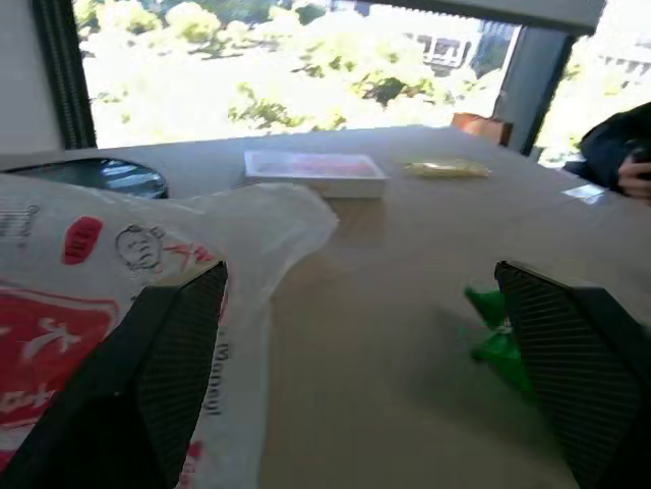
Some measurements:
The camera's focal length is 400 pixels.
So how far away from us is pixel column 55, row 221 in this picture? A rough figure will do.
26 cm.

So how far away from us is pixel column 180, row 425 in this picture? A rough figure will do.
7 cm.

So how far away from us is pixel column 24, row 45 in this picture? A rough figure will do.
60 cm.

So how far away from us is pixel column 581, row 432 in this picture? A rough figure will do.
7 cm.

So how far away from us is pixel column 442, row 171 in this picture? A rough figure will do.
62 cm.

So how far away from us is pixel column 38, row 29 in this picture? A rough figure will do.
60 cm.

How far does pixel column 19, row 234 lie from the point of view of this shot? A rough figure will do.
25 cm.

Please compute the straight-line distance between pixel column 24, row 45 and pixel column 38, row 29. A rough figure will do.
3 cm.

